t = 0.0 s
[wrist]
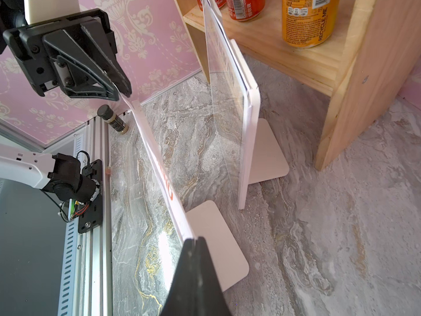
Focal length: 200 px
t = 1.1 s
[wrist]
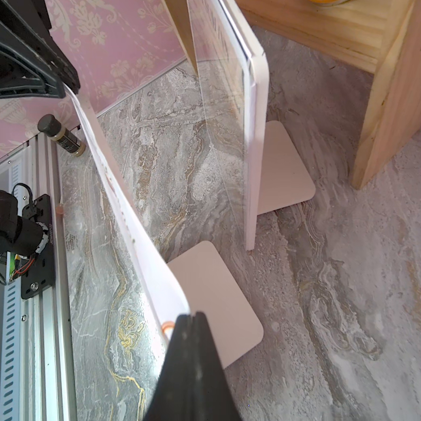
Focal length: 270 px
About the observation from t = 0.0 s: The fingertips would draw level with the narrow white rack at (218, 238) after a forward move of twenty-one centimetres.
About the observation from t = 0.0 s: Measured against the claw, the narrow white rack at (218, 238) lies right.
